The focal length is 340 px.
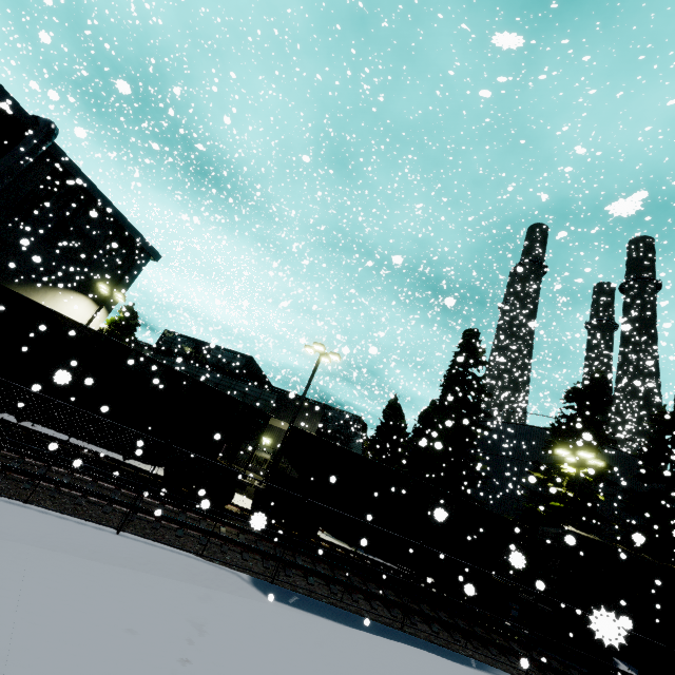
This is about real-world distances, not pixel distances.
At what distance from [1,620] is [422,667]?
7602mm

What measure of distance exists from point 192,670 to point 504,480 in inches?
1166

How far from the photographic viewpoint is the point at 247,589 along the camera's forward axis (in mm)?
8336

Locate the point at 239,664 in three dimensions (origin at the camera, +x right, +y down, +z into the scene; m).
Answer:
(-1.35, 4.52, 4.66)

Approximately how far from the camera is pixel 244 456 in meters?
24.4

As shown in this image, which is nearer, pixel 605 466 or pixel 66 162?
pixel 605 466

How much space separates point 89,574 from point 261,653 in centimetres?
296

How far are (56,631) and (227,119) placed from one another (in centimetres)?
808

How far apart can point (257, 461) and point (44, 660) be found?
2158 centimetres

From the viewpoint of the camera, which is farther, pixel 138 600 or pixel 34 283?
pixel 34 283

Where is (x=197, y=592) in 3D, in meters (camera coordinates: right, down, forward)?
(-2.58, 4.71, 6.24)

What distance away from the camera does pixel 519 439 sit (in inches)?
1143

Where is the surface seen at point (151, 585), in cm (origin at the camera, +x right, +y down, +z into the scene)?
(-317, 423, 575)

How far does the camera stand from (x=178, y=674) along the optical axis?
401 centimetres

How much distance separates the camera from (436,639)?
32.3 feet

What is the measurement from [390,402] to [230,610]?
20413 millimetres

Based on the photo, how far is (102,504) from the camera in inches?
353

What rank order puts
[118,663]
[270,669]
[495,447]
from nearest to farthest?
[118,663]
[270,669]
[495,447]

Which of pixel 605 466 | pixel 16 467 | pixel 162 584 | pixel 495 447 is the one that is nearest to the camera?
pixel 162 584

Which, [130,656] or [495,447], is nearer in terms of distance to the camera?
[130,656]

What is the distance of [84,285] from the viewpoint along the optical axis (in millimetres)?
27844

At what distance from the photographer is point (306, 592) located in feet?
30.2

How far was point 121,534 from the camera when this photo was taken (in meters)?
7.90
